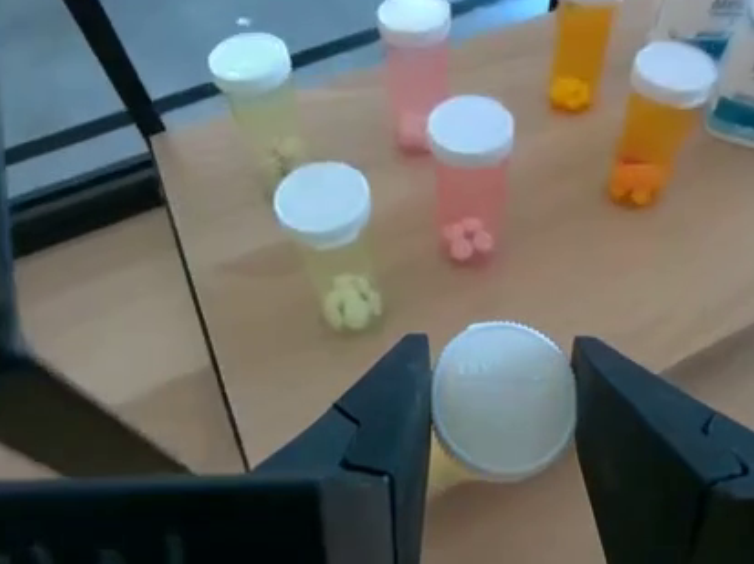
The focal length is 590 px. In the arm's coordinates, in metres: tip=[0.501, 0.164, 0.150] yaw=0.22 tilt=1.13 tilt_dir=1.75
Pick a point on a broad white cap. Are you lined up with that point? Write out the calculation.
Broad white cap: at (502, 380)
Going straight down, the gripper lands at: (502, 372)
Offset right in the picture ≈ -0.001 m
Offset up in the picture ≈ -0.003 m
Picture right, in the arm's axes = (cos(yaw), sin(yaw)) = (cos(0.22), sin(0.22)) = (0.976, 0.218)
Picture up, in the arm's axes = (-sin(yaw), cos(yaw)) = (-0.218, 0.976)
Move = offset right * picture right + offset up * picture up = -0.001 * (0.976, 0.218) + (-0.003) * (-0.218, 0.976) = (0.000, -0.003) m
New position = tip + move = (0.501, 0.164) + (0.000, -0.003) = (0.501, 0.161) m
Distance to move = sqrt(0.000^2 + (-0.003)^2) = 0.003 m
Lined up (within 0.02 m)? 0.003 < 0.02, so yes
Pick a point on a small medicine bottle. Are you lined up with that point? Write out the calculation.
Small medicine bottle: at (324, 192)
Going straight down, the gripper lands at: (502, 372)
Offset right in the picture ≈ -0.043 m
Offset up in the picture ≈ 0.067 m
Picture right, in the arm's axes = (cos(yaw), sin(yaw)) = (cos(0.22), sin(0.22)) = (0.976, 0.218)
Picture up, in the arm's axes = (-sin(yaw), cos(yaw)) = (-0.218, 0.976)
Move = offset right * picture right + offset up * picture up = -0.043 * (0.976, 0.218) + 0.067 * (-0.218, 0.976) = (-0.057, 0.056) m
New position = tip + move = (0.501, 0.164) + (-0.057, 0.056) = (0.444, 0.220) m
Distance to move = sqrt((-0.057)^2 + 0.056^2) = 0.080 m
Lined up (within 0.02 m)? 0.080 >= 0.02, so no
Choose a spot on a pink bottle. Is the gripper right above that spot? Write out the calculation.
Pink bottle: at (470, 121)
Going straight down, the gripper lands at: (502, 372)
Offset right in the picture ≈ -0.003 m
Offset up in the picture ≈ 0.098 m
Picture right, in the arm's axes = (cos(yaw), sin(yaw)) = (cos(0.22), sin(0.22)) = (0.976, 0.218)
Picture up, in the arm's axes = (-sin(yaw), cos(yaw)) = (-0.218, 0.976)
Move = offset right * picture right + offset up * picture up = -0.003 * (0.976, 0.218) + 0.098 * (-0.218, 0.976) = (-0.024, 0.095) m
New position = tip + move = (0.501, 0.164) + (-0.024, 0.095) = (0.477, 0.259) m
Distance to move = sqrt((-0.024)^2 + 0.095^2) = 0.098 m
Lined up (within 0.02 m)? 0.098 >= 0.02, so no
